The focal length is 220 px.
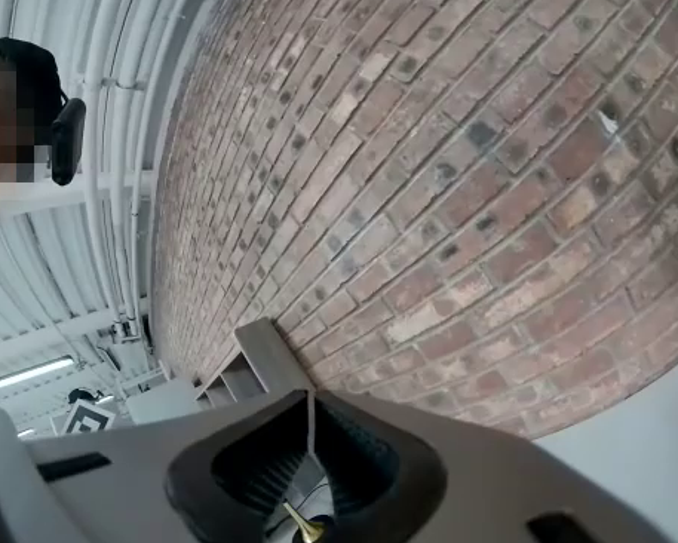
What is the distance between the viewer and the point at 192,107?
0.747 meters

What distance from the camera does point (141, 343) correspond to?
2587 mm

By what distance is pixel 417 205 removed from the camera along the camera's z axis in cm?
38.0

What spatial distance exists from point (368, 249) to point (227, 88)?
73.7cm

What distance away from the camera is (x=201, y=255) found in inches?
35.65

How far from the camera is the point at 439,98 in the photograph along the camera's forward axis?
315 mm

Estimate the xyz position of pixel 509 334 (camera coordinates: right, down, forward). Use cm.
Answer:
(29.0, 10.1, 33.1)

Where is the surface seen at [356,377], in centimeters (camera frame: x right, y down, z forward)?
(4.9, 26.6, 53.3)

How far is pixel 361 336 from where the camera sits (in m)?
0.501

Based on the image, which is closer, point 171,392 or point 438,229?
point 438,229

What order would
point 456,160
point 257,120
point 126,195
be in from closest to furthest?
point 456,160 → point 257,120 → point 126,195

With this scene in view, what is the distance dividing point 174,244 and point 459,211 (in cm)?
140.4

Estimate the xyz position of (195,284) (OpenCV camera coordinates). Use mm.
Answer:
(-746, 61, 1024)

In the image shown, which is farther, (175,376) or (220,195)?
(175,376)

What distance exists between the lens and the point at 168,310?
1555 millimetres

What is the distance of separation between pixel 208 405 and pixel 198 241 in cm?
89.9

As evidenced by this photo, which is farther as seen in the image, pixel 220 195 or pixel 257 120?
pixel 220 195

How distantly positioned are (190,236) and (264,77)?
0.779m

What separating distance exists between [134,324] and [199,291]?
2165 mm

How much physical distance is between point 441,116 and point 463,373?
17.78 inches

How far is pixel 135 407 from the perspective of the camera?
0.975m

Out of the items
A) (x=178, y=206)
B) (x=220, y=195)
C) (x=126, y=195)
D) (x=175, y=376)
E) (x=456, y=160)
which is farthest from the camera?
(x=175, y=376)

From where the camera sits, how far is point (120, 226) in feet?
3.712
